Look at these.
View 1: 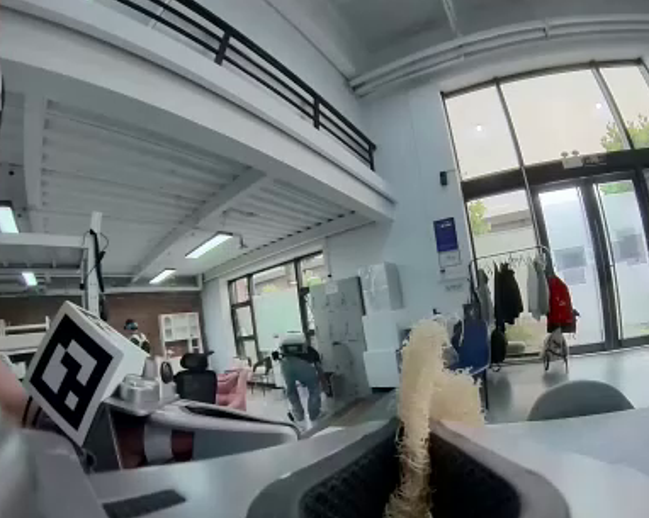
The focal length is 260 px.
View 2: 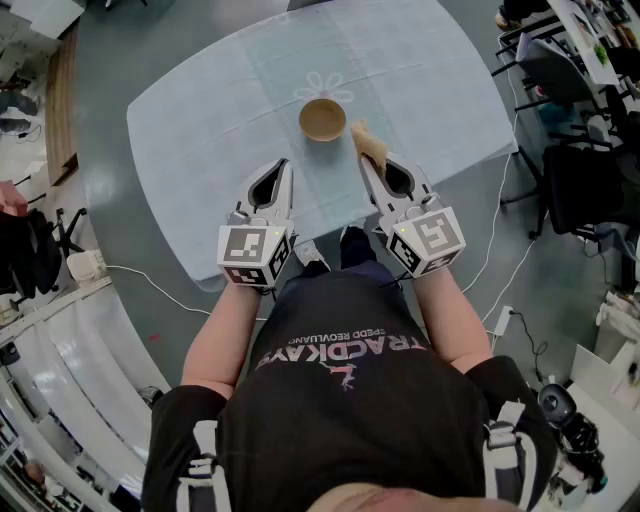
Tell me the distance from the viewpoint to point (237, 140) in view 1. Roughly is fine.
6 ft
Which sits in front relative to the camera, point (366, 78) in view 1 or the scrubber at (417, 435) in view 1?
the scrubber at (417, 435) in view 1
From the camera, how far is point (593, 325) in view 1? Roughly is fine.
6 ft
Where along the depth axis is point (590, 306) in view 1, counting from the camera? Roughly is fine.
7 ft
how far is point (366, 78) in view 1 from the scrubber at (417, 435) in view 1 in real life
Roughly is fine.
16 ft
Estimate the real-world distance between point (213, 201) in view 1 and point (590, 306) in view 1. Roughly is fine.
16 ft
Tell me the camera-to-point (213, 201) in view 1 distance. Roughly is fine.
10 ft
